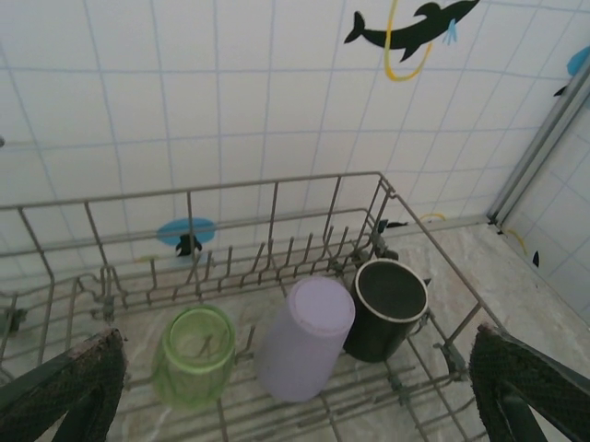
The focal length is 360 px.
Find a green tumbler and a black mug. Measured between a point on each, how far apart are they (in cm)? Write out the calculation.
Green tumbler: pixel (195, 352), depth ≈ 31.6 cm
Black mug: pixel (390, 295), depth ≈ 37.5 cm
Gap across the image ≈ 19.0 cm
Depth gap = 37.5 - 31.6 = 5.9 cm
Total distance = sqrt(gap across the image^2 + depth gap^2) = sqrt(19.0^2 + 5.9^2) = 19.9 cm
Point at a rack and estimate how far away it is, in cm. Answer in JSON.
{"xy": [138, 294], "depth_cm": 49.9}
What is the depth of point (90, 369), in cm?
8.0
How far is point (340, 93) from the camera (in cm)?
48.0
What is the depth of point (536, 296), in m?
0.589
